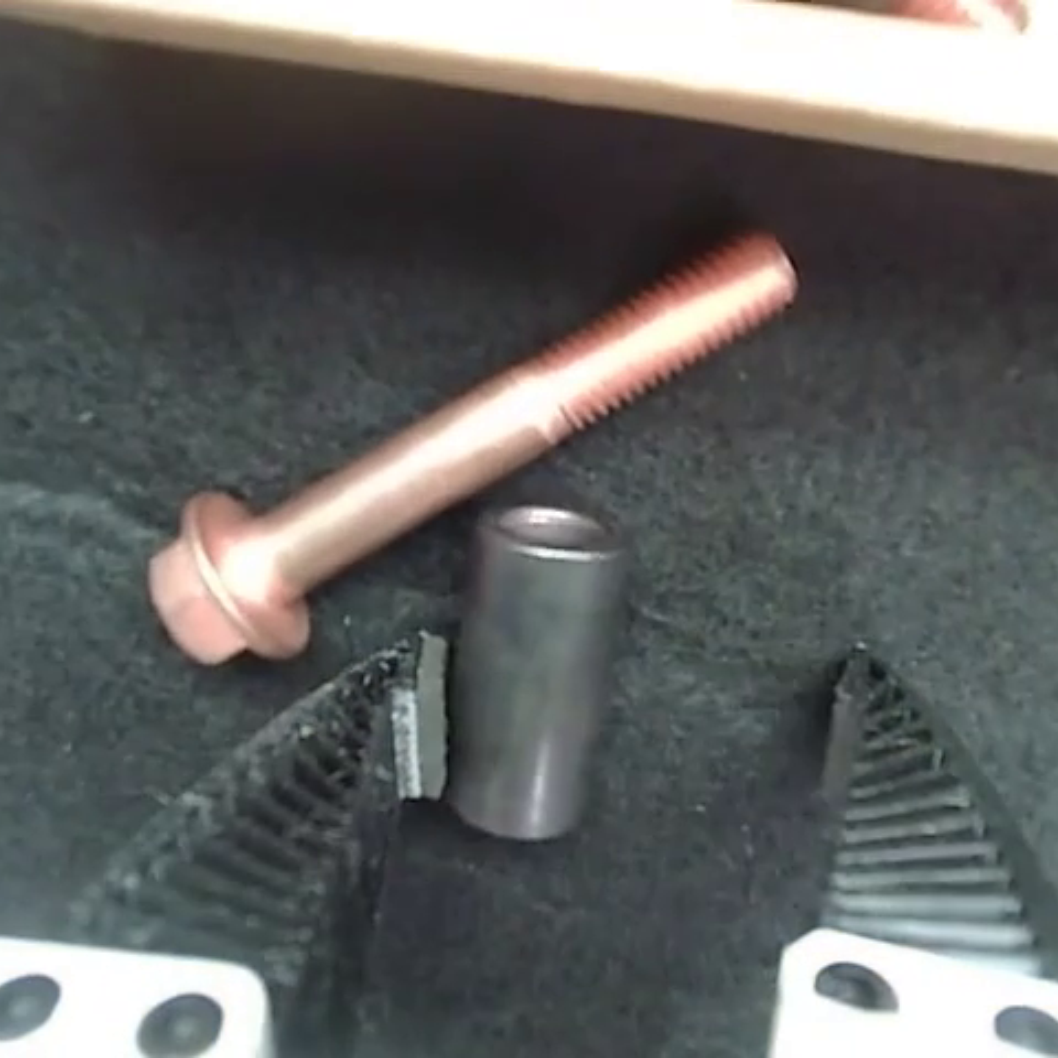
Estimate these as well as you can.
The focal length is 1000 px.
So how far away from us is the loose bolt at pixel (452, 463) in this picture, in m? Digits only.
0.124

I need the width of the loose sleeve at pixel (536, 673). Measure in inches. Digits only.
0.8

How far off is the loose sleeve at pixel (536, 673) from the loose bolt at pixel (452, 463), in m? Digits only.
0.029

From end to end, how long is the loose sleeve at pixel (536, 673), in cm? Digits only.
4.3

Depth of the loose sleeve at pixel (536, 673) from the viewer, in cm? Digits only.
12.6

